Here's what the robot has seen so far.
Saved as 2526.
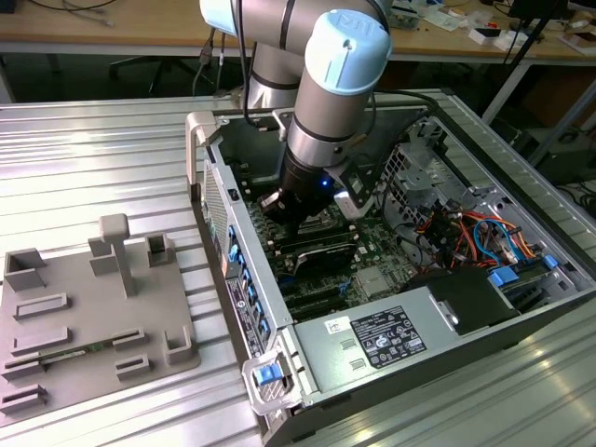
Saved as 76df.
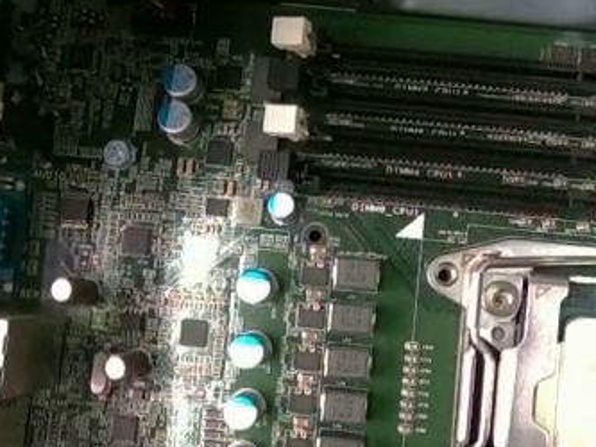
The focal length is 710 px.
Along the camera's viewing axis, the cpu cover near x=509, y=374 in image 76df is 15.8cm out.
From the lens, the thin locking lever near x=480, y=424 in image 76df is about 15.9cm away.
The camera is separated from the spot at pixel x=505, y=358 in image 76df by 15.9cm.
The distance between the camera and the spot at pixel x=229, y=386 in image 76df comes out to 17.0cm.
